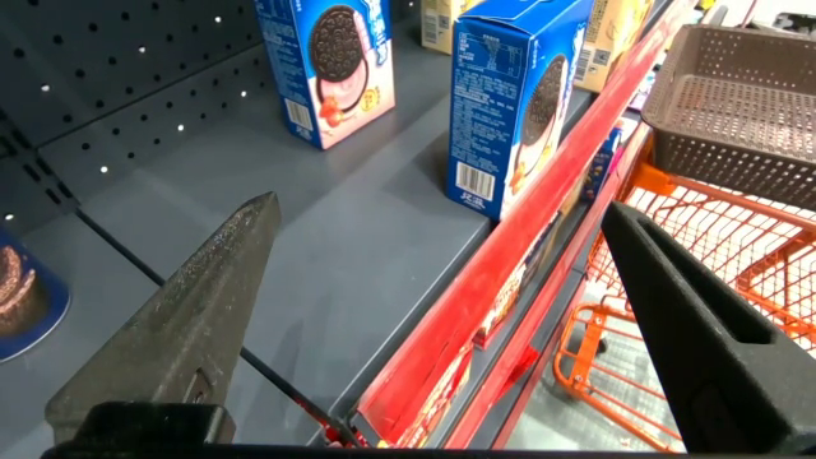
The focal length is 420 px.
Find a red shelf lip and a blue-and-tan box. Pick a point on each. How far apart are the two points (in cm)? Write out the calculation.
Red shelf lip: at (400, 388), depth ≈ 23.6 cm
Blue-and-tan box: at (327, 36), depth ≈ 30.9 cm
Difference in the image plane ≈ 24.1 cm
Depth difference = 30.9 - 23.6 = 7.3 cm
Distance = sqrt(difference in the image plane^2 + depth difference^2) = sqrt(24.1^2 + 7.3^2) = 25.2 cm
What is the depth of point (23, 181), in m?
0.292
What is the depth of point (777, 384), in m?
0.072
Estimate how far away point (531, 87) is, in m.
0.243
